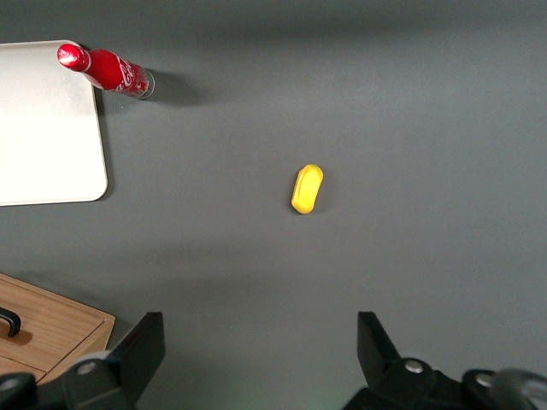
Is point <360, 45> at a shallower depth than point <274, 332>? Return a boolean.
true
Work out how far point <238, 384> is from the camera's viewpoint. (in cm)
65.2 centimeters
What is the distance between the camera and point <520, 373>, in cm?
9.9 centimeters
